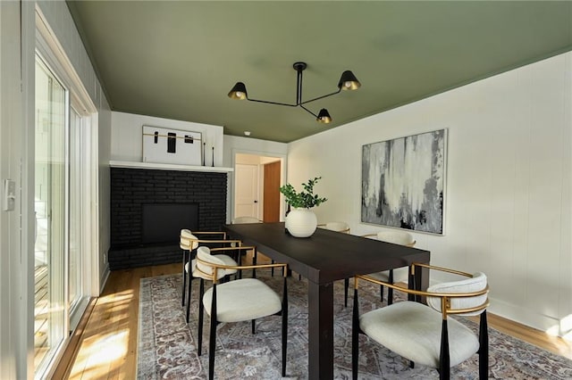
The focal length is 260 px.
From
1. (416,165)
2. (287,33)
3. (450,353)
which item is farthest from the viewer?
(416,165)

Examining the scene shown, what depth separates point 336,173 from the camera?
462 cm

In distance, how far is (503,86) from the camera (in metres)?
2.50

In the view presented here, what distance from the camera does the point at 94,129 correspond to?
2.71 m

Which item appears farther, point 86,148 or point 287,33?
point 86,148

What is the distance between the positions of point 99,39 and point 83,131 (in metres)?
1.00

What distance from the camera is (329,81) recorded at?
2.77 meters

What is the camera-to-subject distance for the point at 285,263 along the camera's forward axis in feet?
5.42

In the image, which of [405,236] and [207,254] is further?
[405,236]

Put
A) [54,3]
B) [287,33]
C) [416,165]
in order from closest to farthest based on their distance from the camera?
[54,3] → [287,33] → [416,165]

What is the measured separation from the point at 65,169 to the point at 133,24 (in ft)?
3.90

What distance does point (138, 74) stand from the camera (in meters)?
2.72

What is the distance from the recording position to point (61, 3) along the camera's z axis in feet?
5.05

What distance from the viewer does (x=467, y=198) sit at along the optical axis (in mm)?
2750

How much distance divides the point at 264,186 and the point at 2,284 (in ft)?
21.7

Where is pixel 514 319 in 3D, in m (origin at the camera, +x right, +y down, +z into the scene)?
(2.09, 1.19, 2.40)

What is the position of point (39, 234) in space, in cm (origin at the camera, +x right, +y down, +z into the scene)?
(-142, 26, 151)

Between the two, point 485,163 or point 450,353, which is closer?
point 450,353

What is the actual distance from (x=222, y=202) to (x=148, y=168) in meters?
1.36

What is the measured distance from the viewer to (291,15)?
1.75 m

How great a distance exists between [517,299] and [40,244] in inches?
146

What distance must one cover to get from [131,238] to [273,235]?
290 centimetres

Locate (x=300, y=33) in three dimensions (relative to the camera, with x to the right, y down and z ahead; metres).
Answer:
(0.11, -1.16, 1.94)
